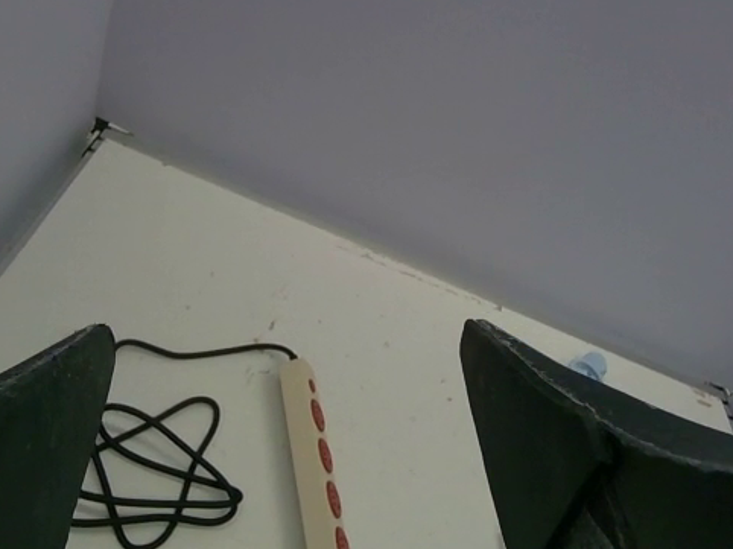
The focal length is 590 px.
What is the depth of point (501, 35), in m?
0.693
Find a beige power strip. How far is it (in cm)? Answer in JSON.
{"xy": [321, 472], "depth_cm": 59.7}
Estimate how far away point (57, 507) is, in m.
0.112
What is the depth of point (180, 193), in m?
0.835
